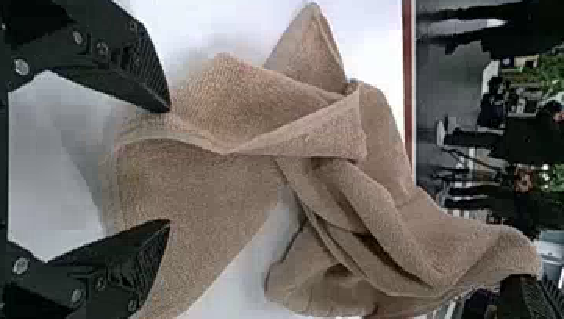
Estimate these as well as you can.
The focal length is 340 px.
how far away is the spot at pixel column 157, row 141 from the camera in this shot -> Estimated at 20.3cm.
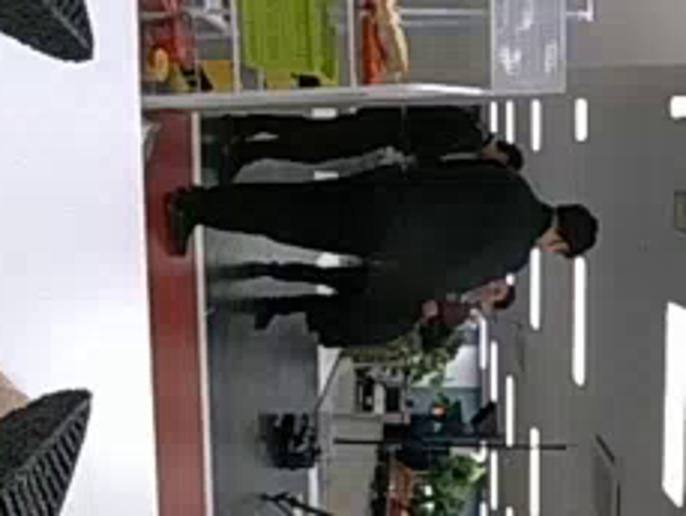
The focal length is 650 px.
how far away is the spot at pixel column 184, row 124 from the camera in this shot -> Estimated at 302.8cm.
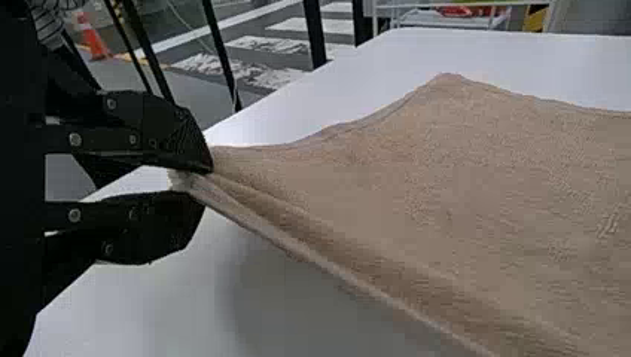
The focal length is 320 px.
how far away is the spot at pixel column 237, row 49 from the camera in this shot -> Estimated at 380.9cm.
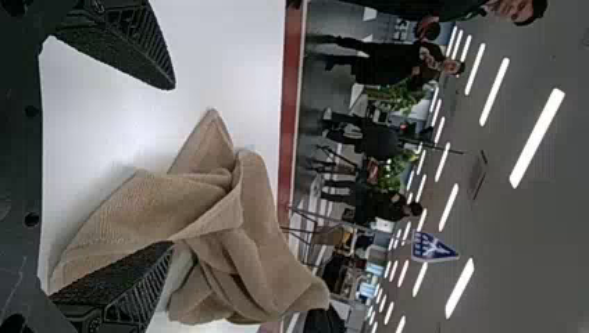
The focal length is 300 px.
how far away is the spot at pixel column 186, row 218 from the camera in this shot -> Estimated at 33.3cm.
